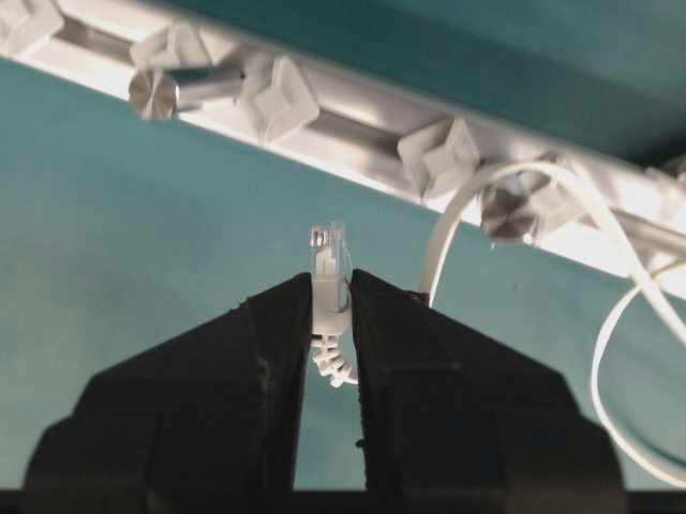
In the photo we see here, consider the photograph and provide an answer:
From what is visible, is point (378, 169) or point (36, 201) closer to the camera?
point (378, 169)

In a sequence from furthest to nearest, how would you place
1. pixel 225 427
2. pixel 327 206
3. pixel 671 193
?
pixel 327 206
pixel 671 193
pixel 225 427

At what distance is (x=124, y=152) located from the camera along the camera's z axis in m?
0.250

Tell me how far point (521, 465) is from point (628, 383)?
192mm

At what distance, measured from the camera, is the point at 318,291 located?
0.158 metres

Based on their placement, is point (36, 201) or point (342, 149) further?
point (36, 201)

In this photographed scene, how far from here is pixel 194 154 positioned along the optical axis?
9.69 inches

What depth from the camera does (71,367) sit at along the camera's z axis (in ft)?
0.907

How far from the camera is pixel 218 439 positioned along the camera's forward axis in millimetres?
73

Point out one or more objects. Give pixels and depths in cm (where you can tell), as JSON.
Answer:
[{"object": "grey post", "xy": [513, 210], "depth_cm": 15.0}, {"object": "white cable", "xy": [450, 227]}]

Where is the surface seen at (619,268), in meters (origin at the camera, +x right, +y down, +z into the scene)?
(0.083, 0.000, 0.205)

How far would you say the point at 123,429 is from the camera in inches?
2.87

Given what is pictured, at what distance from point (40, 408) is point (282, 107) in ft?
0.559

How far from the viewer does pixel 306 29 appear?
0.226 metres

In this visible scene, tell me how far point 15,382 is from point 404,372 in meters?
0.241

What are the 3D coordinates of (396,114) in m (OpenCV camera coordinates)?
(0.016, -0.044, 0.200)

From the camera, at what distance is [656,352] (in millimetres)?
238

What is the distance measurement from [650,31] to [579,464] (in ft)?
0.592
